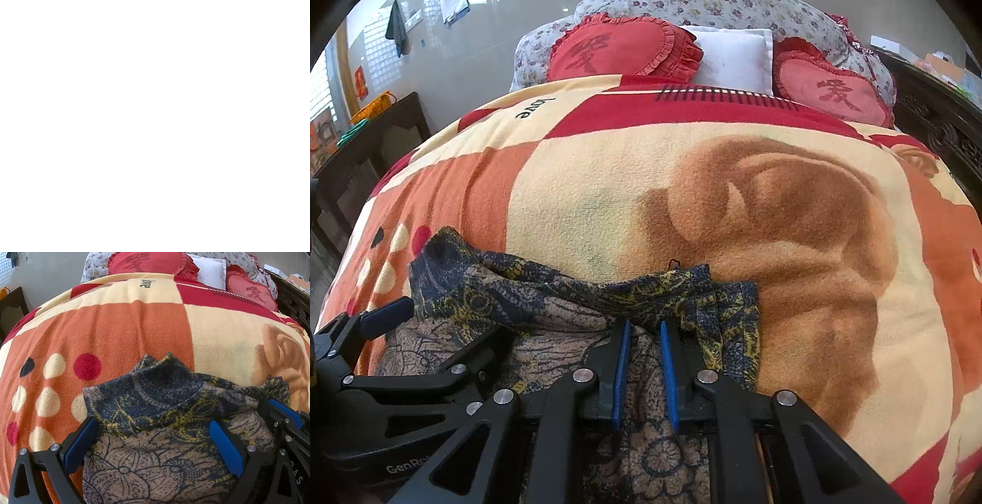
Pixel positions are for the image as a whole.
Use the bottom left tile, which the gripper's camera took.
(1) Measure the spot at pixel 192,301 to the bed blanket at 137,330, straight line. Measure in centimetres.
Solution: 9.6
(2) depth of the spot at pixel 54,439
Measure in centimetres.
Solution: 8.3
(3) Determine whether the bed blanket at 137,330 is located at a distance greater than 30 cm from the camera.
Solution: no
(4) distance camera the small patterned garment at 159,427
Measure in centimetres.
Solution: 9.6
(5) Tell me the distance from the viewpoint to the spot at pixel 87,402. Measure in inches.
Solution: 3.9
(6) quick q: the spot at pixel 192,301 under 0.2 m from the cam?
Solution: yes
